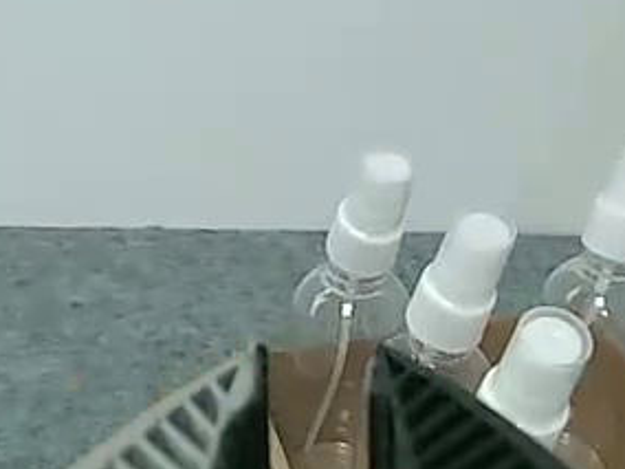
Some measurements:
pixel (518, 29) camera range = 59.0 cm
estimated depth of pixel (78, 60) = 57.8 cm
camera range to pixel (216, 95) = 60.0 cm
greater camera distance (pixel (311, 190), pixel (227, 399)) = pixel (311, 190)
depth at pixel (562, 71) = 60.6 cm
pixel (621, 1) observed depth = 58.0 cm
